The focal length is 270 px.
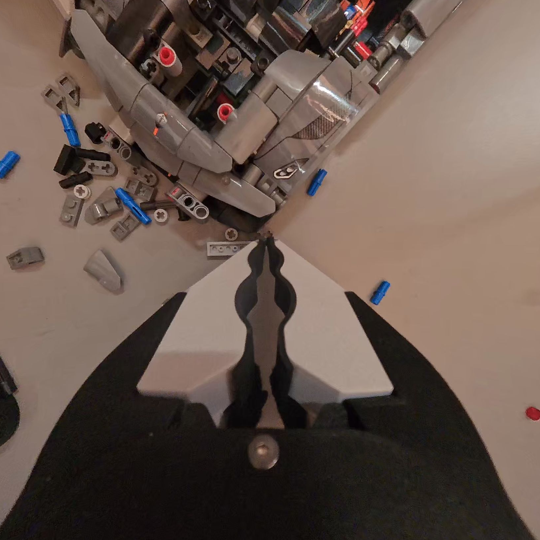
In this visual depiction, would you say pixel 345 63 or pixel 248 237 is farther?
pixel 248 237

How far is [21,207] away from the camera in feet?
0.48

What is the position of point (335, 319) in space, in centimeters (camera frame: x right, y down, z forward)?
(2.0, 1.6, 8.5)

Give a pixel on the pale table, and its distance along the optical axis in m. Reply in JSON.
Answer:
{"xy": [430, 190], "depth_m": 0.166}

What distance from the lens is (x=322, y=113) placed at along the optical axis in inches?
4.29

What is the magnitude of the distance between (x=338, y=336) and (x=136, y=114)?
4.53 inches

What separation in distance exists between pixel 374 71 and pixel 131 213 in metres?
0.14

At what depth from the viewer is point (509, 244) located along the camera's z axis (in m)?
0.17

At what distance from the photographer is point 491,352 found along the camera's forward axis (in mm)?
178

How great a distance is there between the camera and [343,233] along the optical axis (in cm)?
16.3

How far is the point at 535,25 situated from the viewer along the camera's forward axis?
162mm

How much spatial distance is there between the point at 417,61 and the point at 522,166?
9.3 cm

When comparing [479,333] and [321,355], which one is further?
[479,333]

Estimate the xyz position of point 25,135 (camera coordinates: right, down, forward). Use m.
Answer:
(-0.135, -0.073, 0.143)

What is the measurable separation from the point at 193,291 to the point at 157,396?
3.9 centimetres

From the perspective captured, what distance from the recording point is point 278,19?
110 millimetres

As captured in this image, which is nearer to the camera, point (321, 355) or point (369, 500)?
point (369, 500)

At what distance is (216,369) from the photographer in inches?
2.69
